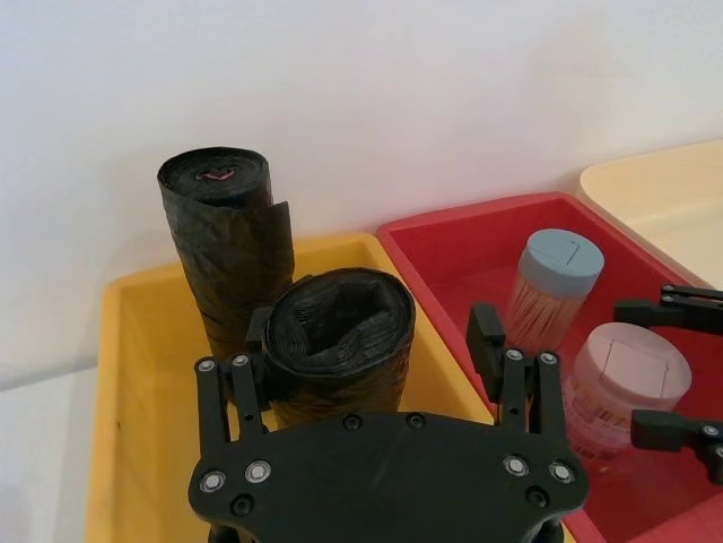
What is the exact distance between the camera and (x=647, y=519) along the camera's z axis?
250mm

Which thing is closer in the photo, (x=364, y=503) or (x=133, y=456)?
(x=364, y=503)

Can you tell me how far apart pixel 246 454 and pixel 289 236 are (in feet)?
0.396

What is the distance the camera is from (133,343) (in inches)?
10.63

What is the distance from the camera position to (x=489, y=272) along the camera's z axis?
40.5cm

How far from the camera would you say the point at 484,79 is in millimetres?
307

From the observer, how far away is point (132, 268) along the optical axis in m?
0.270

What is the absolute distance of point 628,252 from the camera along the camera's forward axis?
0.331 metres

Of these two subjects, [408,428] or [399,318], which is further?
[399,318]

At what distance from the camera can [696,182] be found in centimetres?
48.3

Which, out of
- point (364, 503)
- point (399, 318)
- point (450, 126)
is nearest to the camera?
point (364, 503)

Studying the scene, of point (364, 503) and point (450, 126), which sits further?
point (450, 126)

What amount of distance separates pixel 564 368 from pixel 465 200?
0.496ft

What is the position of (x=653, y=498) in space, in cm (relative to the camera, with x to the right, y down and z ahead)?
(17.3, 13.3, 25.9)

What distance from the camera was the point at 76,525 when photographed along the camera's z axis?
0.221 m

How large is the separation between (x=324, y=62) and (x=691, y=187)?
453 millimetres

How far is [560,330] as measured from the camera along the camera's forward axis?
1.046 feet

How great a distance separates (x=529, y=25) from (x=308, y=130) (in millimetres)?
168

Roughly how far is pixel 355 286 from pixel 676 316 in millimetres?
172

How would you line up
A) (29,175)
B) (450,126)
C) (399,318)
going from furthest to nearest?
(450,126), (29,175), (399,318)

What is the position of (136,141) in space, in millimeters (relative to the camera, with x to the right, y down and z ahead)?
(-116, -67, 227)

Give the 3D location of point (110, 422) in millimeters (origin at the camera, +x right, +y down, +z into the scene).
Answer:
(-119, 71, 210)

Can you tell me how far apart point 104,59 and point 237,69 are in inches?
2.41
